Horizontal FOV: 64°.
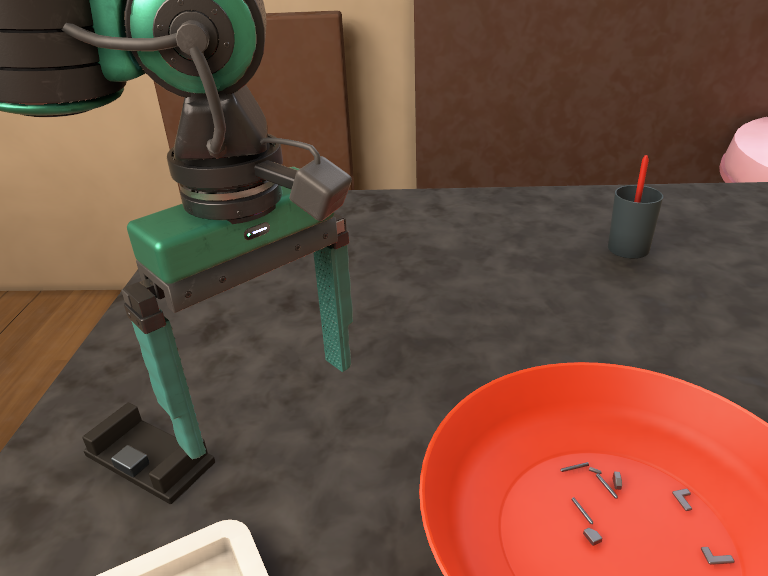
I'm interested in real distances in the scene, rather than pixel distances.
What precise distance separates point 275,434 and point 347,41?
4.754 feet

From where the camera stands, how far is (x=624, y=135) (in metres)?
1.669

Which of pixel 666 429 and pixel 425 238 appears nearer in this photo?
pixel 666 429

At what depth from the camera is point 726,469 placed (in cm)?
57.9

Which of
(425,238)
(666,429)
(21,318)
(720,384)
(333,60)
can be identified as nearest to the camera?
(666,429)

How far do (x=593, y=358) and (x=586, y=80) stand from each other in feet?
3.535

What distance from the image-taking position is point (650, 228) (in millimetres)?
929

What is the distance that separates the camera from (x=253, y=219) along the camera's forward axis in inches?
15.22

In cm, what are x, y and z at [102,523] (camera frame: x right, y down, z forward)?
(-26.5, 22.2, 58.3)

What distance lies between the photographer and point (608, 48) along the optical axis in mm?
1553

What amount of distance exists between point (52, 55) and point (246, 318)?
0.574 m

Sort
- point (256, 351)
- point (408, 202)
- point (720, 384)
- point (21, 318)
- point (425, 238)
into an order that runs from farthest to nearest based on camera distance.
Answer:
point (21, 318) > point (408, 202) > point (425, 238) > point (256, 351) > point (720, 384)

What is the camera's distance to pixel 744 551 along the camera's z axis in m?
0.521

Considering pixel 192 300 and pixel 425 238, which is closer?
pixel 192 300

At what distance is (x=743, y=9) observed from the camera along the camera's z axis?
4.895ft

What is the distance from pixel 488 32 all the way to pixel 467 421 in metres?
1.228

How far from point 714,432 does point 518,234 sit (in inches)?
19.95

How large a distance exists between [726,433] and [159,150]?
6.177 feet

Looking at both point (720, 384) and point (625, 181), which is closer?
point (720, 384)

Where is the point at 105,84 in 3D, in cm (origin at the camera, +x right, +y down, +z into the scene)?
(-15.2, -11.1, 33.8)

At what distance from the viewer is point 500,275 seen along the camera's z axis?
0.931 meters

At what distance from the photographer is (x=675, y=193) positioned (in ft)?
3.776

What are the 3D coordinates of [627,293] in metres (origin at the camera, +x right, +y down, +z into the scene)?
(0.344, 0.008, 0.876)
